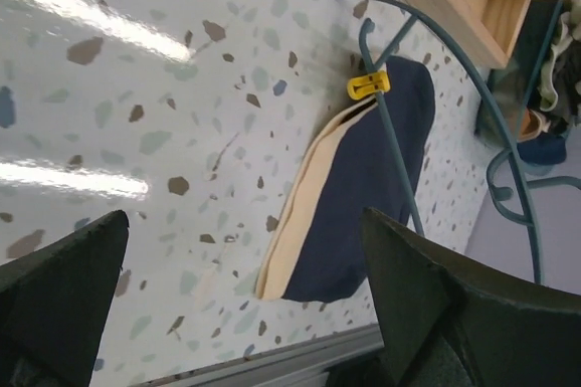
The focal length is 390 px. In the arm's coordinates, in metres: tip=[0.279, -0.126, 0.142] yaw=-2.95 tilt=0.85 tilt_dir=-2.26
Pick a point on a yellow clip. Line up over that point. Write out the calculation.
Yellow clip: at (365, 85)
Spot straight below the gripper: (106, 133)
Gap right in the image ≈ 0.217 m
Gap up in the image ≈ 0.011 m
Image right, in the arm's axes = (cos(yaw), sin(yaw)) = (cos(-2.95), sin(-2.95)) = (-0.982, -0.190)
Image up, in the arm's axes = (-sin(yaw), cos(yaw)) = (0.190, -0.982)
Move = gap right × image right + gap up × image up = 0.217 × (-0.982, -0.190) + 0.011 × (0.190, -0.982) = (-0.211, -0.052) m
Goal = tip + move = (0.279, -0.126) + (-0.211, -0.052) = (0.068, -0.178) m
Length of the move = √((-0.211)² + (-0.052)²) = 0.217 m
Lined up before the move (within 0.02 m)? 0.217 ≥ 0.02, so no
